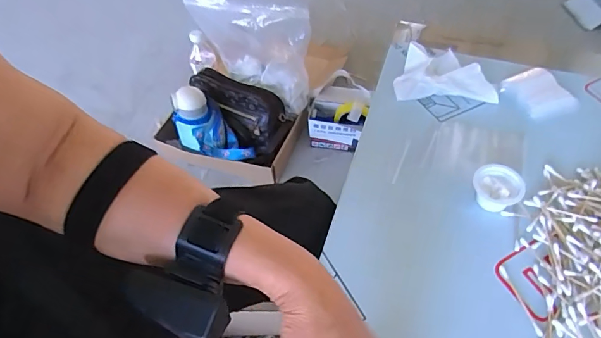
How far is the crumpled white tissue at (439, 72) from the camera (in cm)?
56.8
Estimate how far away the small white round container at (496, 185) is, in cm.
44.9
